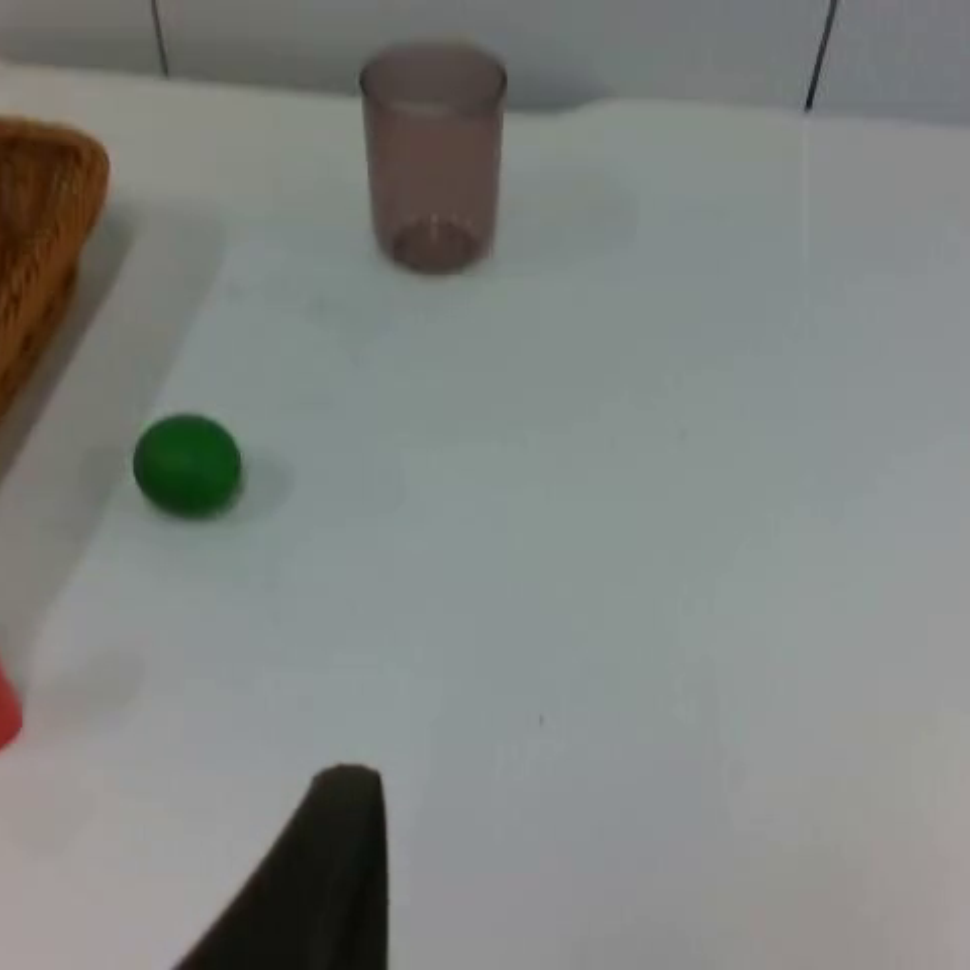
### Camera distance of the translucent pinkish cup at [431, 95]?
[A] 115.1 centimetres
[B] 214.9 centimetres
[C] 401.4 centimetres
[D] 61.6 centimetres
[D] 61.6 centimetres

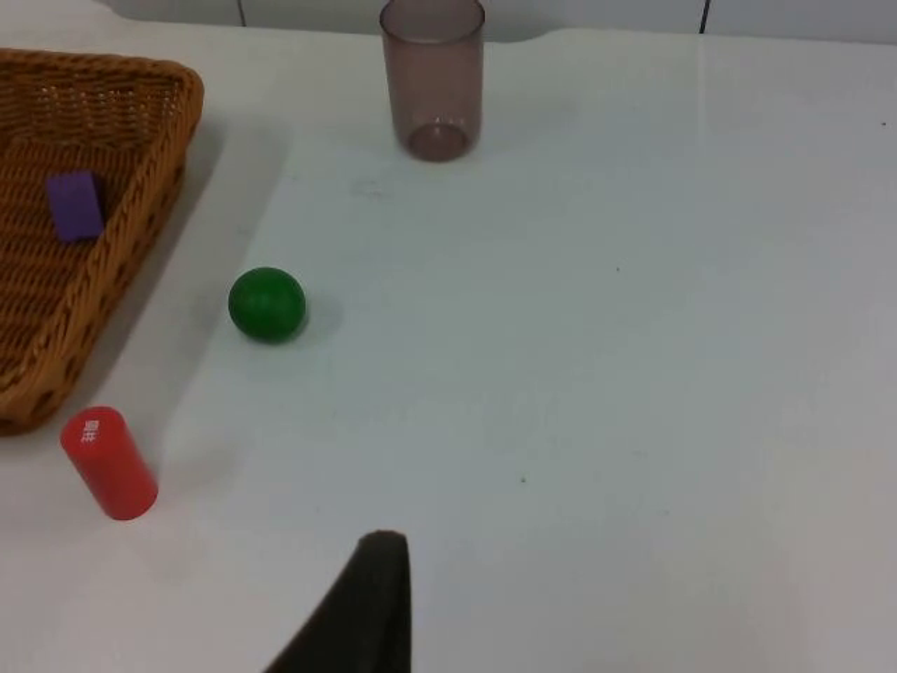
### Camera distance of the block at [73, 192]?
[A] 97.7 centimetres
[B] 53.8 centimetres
[B] 53.8 centimetres

